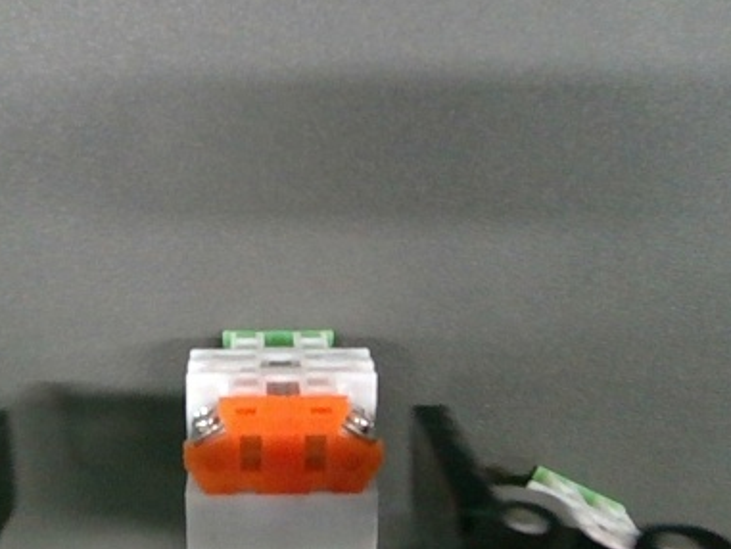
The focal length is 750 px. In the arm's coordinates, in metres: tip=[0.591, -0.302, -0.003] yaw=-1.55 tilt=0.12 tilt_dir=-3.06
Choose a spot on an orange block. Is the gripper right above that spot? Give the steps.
Orange block: pixel (282, 452)
Going straight down, the gripper lands at: (214, 462)
Error right in the image ≈ 0.014 m
Error up in the image ≈ 0.018 m
Image right, in the arm's axes = (cos(yaw), sin(yaw)) = (cos(-1.55), sin(-1.55)) = (0.021, -1.000)
Image up, in the arm's axes = (-sin(yaw), cos(yaw)) = (1.000, 0.021)
Move = error right * image right + error up * image up = 0.014 * (0.021, -1.000) + 0.018 * (1.000, 0.021) = (0.018, -0.014) m
New position = tip + move = (0.591, -0.302) + (0.018, -0.014) = (0.609, -0.316) m
Length of the move = sqrt(0.018^2 + (-0.014)^2) = 0.023 m
Lined up (within 0.02 m)? 0.023 >= 0.02, so no
